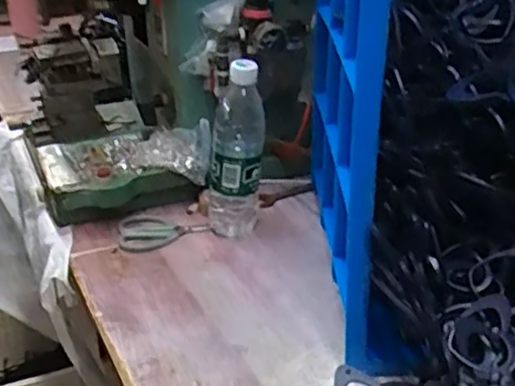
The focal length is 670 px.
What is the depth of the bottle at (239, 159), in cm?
85.9
